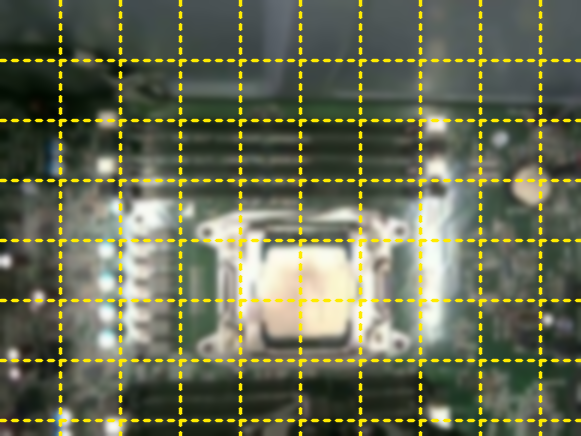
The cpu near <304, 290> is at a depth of 8.4 in.
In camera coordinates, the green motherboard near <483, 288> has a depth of 8.9 in.
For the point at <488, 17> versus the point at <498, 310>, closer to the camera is the point at <488, 17>.
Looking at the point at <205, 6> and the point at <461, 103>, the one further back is the point at <461, 103>.
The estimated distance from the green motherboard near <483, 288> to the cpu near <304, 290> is 3.7 in.
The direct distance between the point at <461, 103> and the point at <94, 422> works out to 9.4 in.
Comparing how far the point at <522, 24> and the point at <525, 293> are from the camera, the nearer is the point at <522, 24>.
